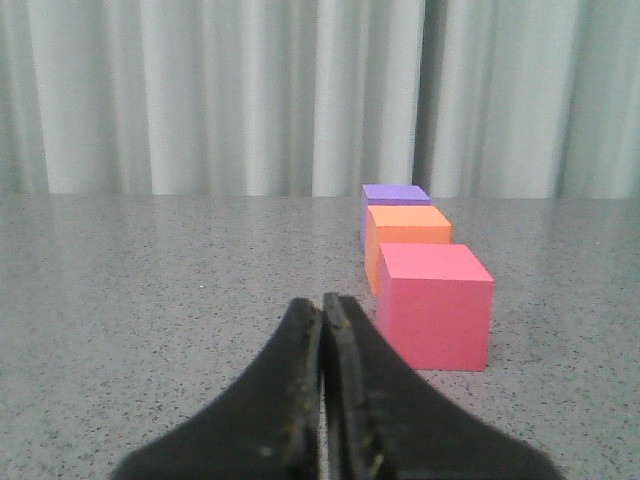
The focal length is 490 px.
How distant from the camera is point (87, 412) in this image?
26.0 centimetres

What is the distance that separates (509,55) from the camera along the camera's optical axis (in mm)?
702

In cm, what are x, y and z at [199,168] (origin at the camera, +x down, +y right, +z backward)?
(-7.4, -18.1, -73.4)

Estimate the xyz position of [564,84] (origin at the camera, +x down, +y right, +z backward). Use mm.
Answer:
(-185, 338, -685)

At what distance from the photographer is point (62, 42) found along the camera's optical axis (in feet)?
2.165

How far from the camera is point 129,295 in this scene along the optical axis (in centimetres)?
39.5

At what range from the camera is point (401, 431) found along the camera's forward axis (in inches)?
2.51

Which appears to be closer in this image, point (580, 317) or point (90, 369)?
point (90, 369)

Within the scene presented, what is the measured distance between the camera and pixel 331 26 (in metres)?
0.655

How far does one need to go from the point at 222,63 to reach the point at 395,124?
25.9 cm

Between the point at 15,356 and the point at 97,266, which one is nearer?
the point at 15,356

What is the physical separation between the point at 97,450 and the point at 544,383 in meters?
0.246

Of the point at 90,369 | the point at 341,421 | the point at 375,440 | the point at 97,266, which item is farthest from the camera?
the point at 97,266

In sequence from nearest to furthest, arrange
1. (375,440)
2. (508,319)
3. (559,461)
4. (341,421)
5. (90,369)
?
(375,440) < (341,421) < (559,461) < (90,369) < (508,319)

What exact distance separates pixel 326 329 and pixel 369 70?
639 mm

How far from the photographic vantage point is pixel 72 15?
658mm

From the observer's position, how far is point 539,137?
71.4 centimetres

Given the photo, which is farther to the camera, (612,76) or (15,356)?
(612,76)

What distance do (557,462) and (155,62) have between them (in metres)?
0.637

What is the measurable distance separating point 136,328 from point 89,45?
495mm

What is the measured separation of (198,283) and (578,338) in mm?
295

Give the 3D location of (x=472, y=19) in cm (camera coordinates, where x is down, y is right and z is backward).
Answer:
(-26.9, 20.5, -67.0)

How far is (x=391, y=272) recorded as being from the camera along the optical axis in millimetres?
294
